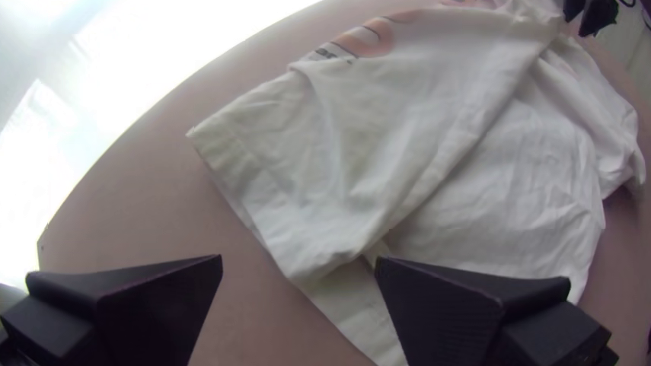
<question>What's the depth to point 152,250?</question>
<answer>190 mm.</answer>
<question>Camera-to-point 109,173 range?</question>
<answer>236 mm.</answer>
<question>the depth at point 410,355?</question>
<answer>77 mm.</answer>
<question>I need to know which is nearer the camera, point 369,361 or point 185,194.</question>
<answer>Point 369,361.</answer>
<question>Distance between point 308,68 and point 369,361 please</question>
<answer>216 mm.</answer>
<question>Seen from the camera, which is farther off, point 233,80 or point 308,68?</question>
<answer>Point 233,80.</answer>
